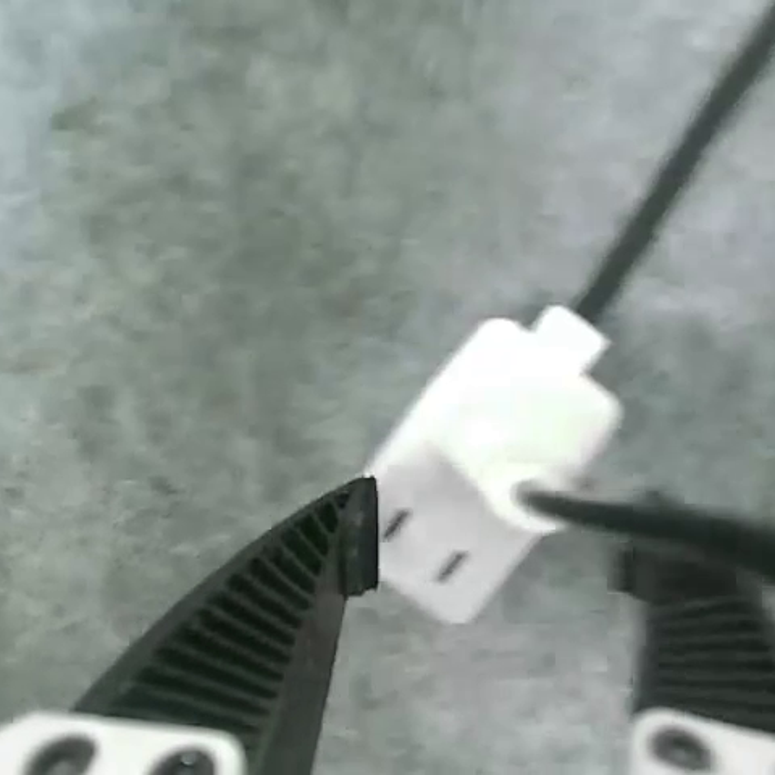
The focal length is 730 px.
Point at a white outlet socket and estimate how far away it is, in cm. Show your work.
Location: (499, 428)
Edge pixels: (394, 589), (593, 328)
Apparent span = sqrt((593 - 394)^2 + (589 - 328)^2) = 328 px
Physical span: about 6.6 cm
Distance = focal length * physical span / apparent span = 730 * 6.6 / 328 = 14.7 cm
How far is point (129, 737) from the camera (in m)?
0.07
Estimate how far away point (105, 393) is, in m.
0.15
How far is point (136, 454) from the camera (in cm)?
15.7
